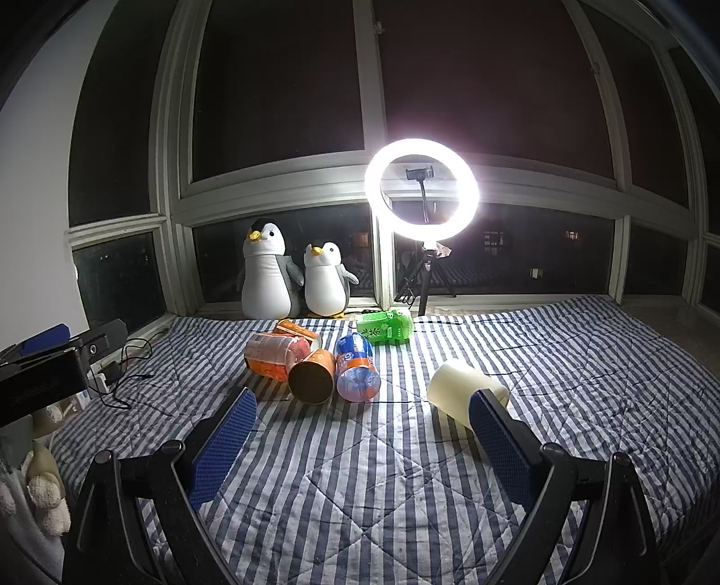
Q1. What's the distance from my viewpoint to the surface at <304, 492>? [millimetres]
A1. 250 mm

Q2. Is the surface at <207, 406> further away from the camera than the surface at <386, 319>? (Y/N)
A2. N

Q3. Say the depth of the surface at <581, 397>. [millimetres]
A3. 323 mm

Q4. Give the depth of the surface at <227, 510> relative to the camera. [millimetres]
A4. 215 mm

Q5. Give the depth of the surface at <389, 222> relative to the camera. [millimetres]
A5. 654 mm

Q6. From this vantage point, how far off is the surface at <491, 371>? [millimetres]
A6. 441 mm

